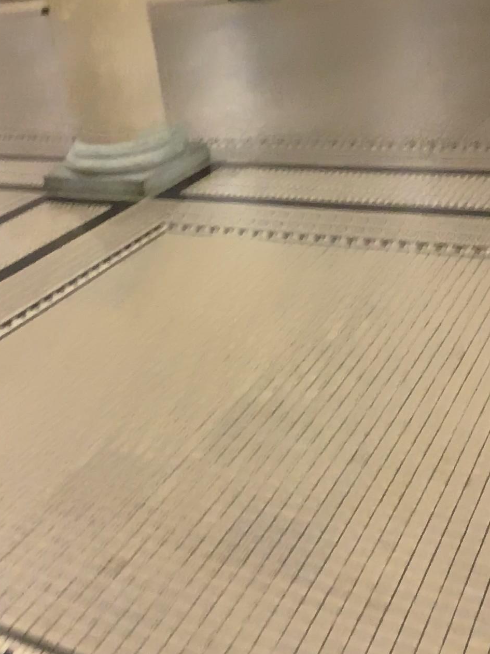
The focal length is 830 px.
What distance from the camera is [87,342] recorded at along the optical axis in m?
3.11

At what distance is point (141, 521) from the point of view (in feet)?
6.99

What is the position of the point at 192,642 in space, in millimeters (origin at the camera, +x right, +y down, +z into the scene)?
(-110, 660, 1763)

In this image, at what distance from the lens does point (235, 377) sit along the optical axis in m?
2.72

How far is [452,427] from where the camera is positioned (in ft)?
7.68

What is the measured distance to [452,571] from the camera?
1.85 metres

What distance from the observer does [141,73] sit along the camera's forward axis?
15.5 feet

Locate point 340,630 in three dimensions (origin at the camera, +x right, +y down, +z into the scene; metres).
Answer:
(0.20, 0.63, 1.75)

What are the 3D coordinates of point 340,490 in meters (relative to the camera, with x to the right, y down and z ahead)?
(0.25, 0.42, 2.16)

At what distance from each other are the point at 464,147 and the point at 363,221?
1396mm

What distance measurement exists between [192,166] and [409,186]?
1.26 metres

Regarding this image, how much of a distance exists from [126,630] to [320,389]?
104 centimetres

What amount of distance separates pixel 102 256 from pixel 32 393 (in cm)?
120

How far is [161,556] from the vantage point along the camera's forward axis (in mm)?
2009

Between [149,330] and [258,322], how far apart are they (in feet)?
1.37

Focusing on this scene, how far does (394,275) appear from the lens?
3.31 metres

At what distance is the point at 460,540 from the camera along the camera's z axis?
1941mm
